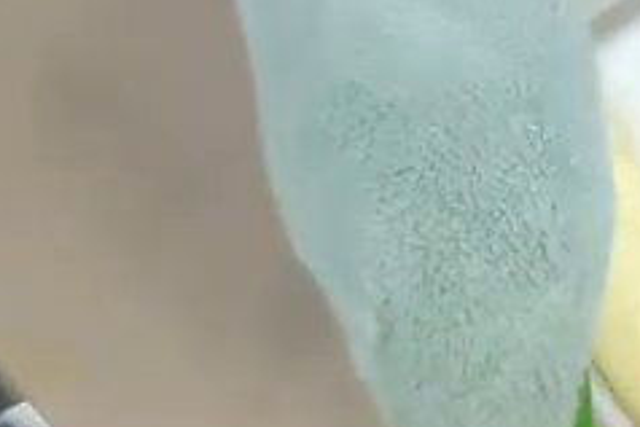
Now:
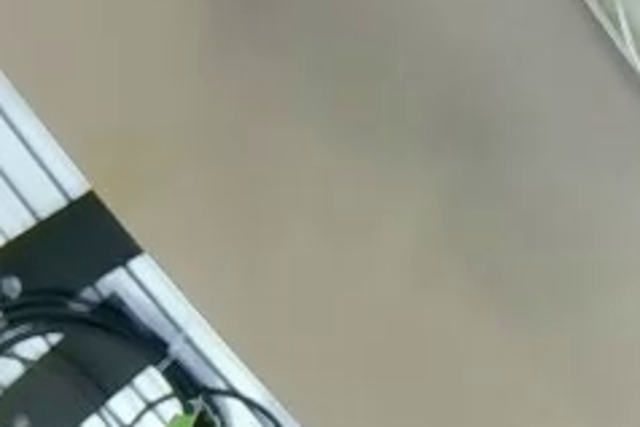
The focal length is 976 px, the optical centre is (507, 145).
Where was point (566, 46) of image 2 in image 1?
hidden
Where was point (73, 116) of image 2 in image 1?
out of view
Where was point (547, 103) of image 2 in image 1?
hidden
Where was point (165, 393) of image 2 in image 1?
out of view
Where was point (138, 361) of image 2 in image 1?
out of view
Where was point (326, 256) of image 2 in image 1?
out of view
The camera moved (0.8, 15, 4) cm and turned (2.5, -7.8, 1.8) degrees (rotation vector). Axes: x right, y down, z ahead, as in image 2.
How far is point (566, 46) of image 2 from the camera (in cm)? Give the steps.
Same point in image 1: hidden, so can't triangulate
Estimated depth ≈ 54.1 cm
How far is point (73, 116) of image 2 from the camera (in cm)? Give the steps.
Same point in image 1: out of view, so can't triangulate
Estimated depth ≈ 51.8 cm
